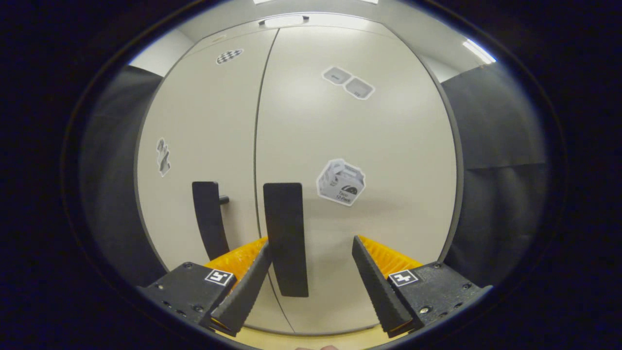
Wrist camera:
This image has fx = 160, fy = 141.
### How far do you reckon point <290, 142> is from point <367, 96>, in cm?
10.7 cm

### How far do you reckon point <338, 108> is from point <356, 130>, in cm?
3.3 cm

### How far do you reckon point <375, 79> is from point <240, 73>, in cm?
17.5 cm

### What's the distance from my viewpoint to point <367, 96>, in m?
0.147 m

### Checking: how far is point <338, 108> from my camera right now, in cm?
14.7 cm

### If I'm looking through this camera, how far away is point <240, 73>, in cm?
14.4 cm

